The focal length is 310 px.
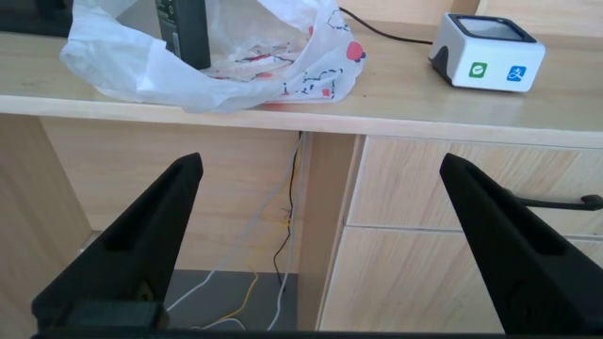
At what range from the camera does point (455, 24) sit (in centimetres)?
36.3

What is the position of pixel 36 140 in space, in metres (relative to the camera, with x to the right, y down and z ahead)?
(-0.697, -0.094, 0.805)

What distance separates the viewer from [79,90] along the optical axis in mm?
305

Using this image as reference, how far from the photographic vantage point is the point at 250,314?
3.493 ft

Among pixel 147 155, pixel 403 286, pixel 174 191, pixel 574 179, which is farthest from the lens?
pixel 147 155

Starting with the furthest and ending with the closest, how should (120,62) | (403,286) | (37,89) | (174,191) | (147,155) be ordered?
(147,155) > (403,286) > (37,89) > (120,62) > (174,191)

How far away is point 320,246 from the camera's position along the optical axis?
0.541 meters

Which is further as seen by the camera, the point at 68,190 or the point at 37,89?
the point at 68,190

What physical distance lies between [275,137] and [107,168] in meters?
0.522

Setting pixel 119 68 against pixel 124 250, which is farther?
pixel 119 68

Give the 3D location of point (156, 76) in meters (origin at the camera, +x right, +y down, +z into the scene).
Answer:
(-0.096, -0.067, 0.206)

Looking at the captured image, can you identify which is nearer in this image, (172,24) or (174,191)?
(174,191)

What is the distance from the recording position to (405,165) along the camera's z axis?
0.336 meters

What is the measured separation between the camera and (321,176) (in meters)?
0.575

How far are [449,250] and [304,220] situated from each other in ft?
1.825

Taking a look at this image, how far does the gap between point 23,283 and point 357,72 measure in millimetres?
1021

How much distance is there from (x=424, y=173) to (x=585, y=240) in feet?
0.958

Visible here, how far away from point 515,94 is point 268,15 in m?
0.344

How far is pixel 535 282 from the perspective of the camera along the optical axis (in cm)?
7.6

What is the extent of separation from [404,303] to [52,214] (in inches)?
38.32

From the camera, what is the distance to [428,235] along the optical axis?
0.402 meters

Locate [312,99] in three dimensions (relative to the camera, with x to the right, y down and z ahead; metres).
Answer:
(0.014, -0.075, 0.300)

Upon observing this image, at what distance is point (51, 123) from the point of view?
0.825 meters
